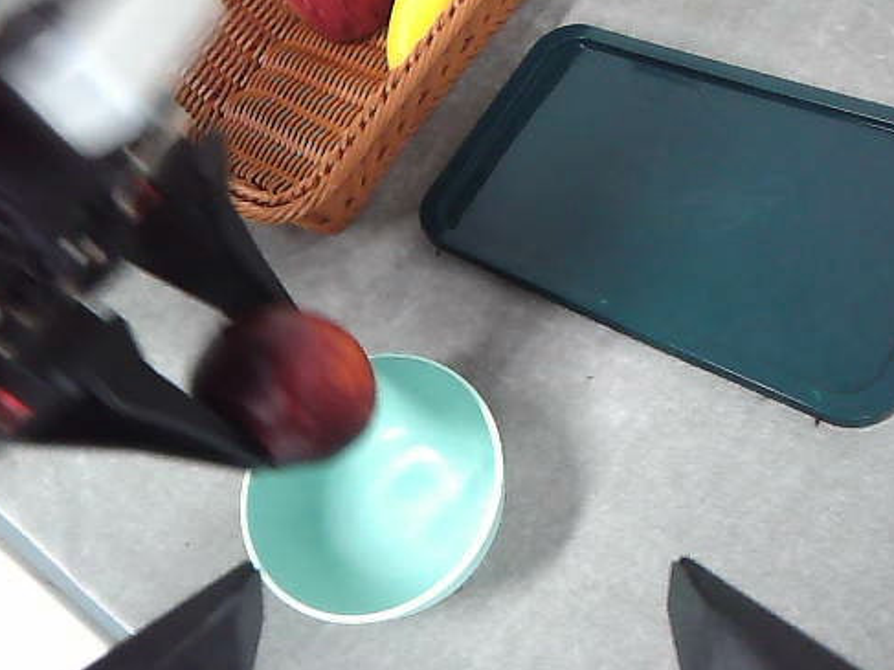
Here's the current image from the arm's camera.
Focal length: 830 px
> In the wrist camera image, does the dark tray @ (726, 206) need to be moved right or left to be at the teal bowl @ (384, 503)?
left
> To line up with the plum, should the gripper sidestep left or right?
left
> Measured from the camera, is the teal bowl @ (384, 503) closer or farther than the plum?
farther
> For reaching the plum, does the teal bowl @ (384, 503) go up or down in the picture?
up
> If the gripper picked up the dark tray @ (726, 206), would it bring it closer to the camera or farther from the camera to place it at the plum?
closer
